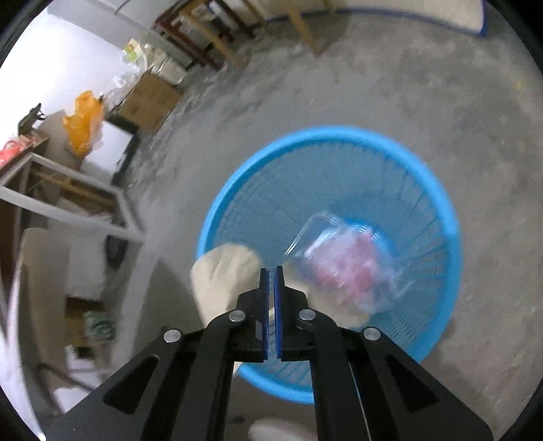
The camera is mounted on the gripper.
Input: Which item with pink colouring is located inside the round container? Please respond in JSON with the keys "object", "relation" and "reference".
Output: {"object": "pink and clear plastic packet", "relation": "in", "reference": "round blue-rimmed container"}
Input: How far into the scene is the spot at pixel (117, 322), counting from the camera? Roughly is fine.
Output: Looks like 0.77 m.
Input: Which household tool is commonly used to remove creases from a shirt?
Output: A clothes iron
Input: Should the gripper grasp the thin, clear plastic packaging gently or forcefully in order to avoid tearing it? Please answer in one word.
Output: Gently
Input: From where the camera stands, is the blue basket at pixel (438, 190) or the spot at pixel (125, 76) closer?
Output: The blue basket at pixel (438, 190) is closest.
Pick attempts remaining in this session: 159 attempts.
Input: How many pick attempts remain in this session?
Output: 159 attempts
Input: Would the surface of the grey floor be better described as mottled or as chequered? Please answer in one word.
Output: Mottled
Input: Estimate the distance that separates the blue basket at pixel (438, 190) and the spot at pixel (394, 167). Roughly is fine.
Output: 0.05 m
